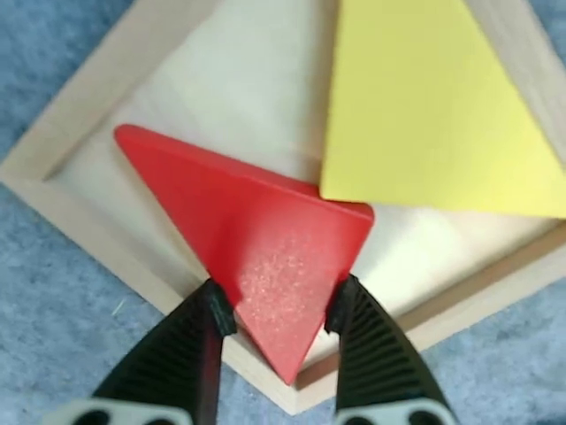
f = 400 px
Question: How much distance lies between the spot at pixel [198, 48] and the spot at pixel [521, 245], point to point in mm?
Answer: 102 mm

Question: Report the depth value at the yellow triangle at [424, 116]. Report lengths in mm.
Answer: 95 mm

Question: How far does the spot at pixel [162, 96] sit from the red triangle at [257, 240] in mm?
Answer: 45 mm

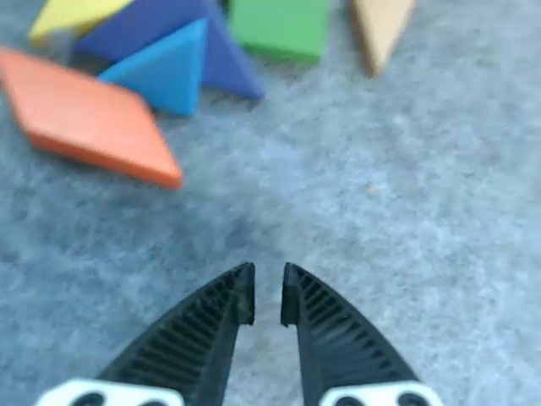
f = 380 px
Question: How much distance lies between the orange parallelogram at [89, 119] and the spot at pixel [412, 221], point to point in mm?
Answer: 116 mm

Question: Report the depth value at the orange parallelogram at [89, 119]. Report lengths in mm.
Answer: 115 mm

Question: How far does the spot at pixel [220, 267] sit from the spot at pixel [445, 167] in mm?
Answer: 94 mm

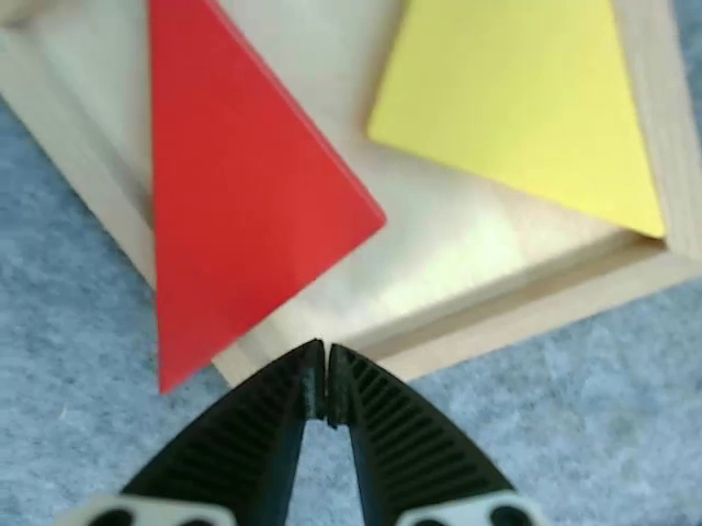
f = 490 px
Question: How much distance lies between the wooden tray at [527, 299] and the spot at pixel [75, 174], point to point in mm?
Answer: 112 mm

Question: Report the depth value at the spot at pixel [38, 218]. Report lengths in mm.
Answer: 121 mm

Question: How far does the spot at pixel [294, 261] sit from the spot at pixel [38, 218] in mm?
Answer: 64 mm

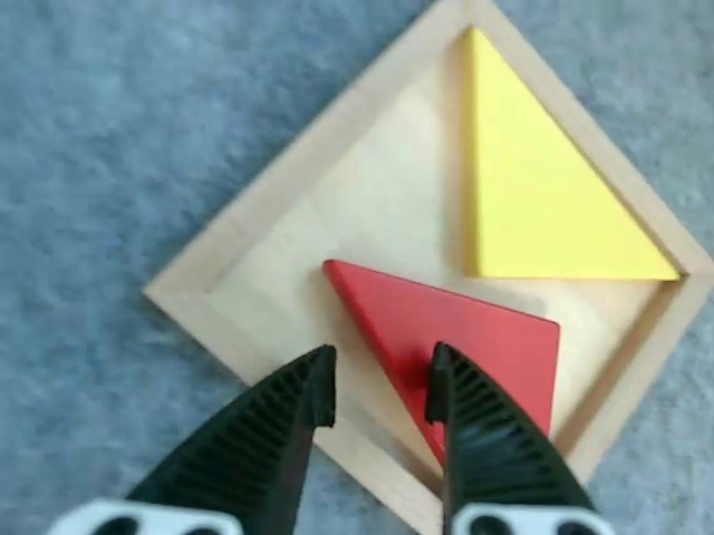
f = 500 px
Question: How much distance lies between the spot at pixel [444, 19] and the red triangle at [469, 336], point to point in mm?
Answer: 83 mm

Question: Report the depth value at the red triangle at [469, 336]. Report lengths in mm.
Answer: 127 mm

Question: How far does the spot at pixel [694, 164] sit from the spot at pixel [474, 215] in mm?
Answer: 90 mm

